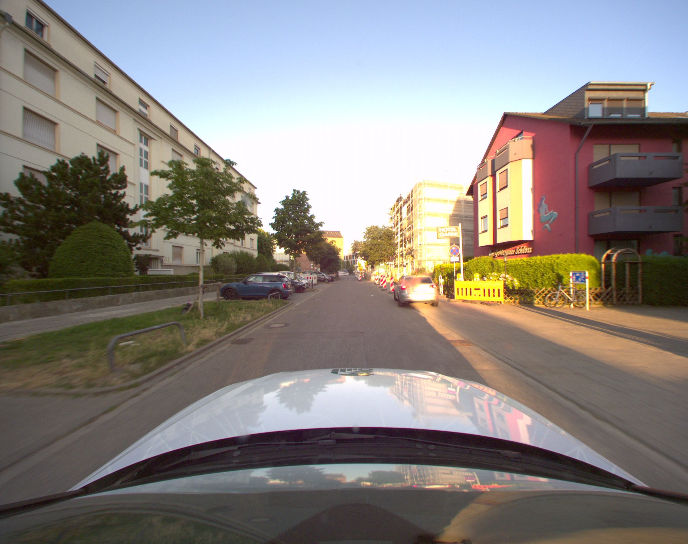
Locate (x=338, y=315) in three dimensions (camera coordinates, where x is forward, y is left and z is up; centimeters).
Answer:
(940, 37, -162)

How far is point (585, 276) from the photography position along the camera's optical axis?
1014 centimetres

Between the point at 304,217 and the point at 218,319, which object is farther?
the point at 304,217

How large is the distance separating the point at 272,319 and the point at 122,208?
1138cm

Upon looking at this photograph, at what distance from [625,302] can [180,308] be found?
18.5 meters

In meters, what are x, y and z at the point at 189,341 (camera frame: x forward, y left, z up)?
(5.43, 3.37, -1.48)

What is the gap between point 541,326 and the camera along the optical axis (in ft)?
23.3

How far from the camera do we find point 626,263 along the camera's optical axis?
449 inches

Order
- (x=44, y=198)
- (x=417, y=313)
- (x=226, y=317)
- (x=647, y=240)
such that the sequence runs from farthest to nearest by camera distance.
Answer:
(x=647, y=240)
(x=44, y=198)
(x=417, y=313)
(x=226, y=317)

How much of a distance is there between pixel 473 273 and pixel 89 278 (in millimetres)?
18881

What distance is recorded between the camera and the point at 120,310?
10098mm

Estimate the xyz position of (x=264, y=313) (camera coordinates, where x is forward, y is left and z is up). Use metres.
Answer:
(9.51, 3.11, -1.56)

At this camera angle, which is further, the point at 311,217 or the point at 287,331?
the point at 311,217

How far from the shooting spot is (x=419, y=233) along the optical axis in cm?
3710

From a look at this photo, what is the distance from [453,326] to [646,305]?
997cm

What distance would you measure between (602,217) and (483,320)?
39.7ft

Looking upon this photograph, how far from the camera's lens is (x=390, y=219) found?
2251 inches

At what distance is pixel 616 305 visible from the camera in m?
10.9

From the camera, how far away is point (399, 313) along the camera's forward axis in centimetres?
1001

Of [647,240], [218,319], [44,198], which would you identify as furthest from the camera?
[647,240]

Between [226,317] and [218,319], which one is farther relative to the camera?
[226,317]

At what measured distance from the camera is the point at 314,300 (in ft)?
49.7

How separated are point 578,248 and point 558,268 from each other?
5.07 meters
